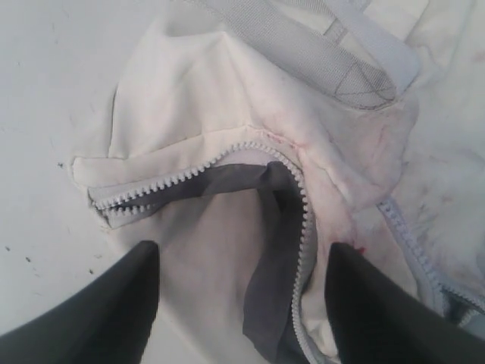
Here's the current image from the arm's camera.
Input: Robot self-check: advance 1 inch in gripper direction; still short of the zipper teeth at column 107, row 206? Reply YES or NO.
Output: YES.
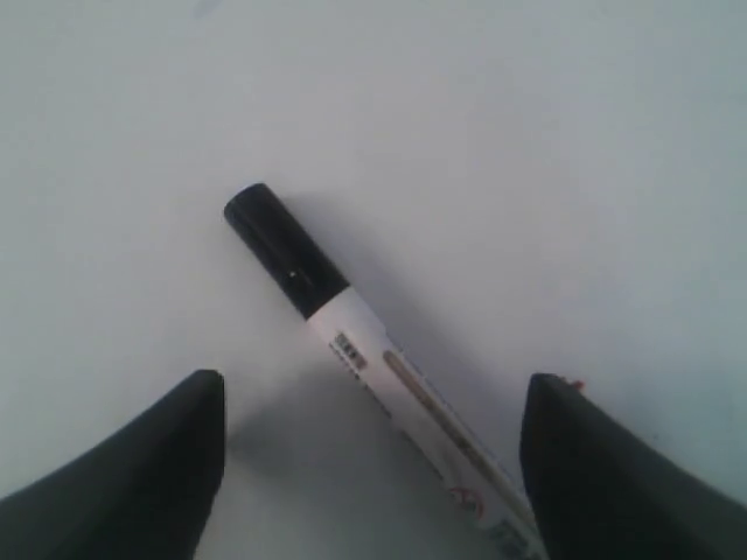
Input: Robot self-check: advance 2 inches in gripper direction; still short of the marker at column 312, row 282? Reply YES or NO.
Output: NO.
